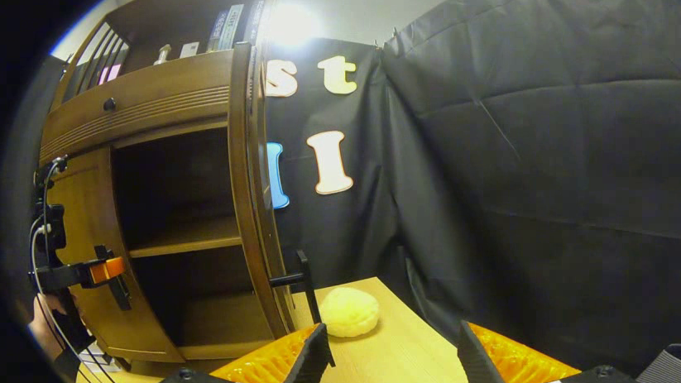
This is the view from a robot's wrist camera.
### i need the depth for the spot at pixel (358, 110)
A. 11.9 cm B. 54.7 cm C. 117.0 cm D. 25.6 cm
C

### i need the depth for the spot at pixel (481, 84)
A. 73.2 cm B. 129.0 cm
A

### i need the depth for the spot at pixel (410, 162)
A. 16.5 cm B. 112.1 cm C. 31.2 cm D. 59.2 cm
B

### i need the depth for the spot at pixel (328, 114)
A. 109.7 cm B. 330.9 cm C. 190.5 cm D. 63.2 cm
A

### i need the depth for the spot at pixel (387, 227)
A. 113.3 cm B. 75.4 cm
A

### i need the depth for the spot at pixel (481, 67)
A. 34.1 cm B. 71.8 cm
B

